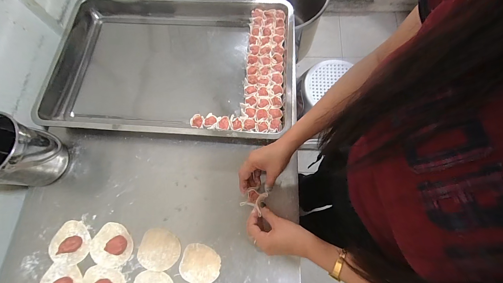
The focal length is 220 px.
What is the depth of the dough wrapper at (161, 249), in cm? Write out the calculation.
Opposite edges: (138, 249), (181, 249)
True span ≈ 8.8 cm
Apparent span = 181 - 138 = 43 px
Depth = focal length * true span / apparent span = 220 * 8.8 / 43 = 45.0 cm
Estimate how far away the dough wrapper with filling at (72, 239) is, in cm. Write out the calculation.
Opposite edges: (69, 220), (69, 264)
True span ≈ 9.0 cm
Apparent span = 264 - 220 = 44 px
Depth = focal length * true span / apparent span = 220 * 9.0 / 44 = 45.0 cm
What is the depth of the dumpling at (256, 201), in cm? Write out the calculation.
Opposite edges: (266, 190), (258, 217)
True span ≈ 5.5 cm
Apparent span = sqrt((266 - 258)^2 + (217 - 190)^2) = 28 px
Depth = focal length * true span / apparent span = 220 * 5.5 / 28 = 43.2 cm
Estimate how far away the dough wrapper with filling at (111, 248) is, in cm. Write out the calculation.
Opposite edges: (111, 222), (111, 268)
True span ≈ 9.3 cm
Apparent span = 268 - 222 = 46 px
Depth = focal length * true span / apparent span = 220 * 9.3 / 46 = 44.5 cm
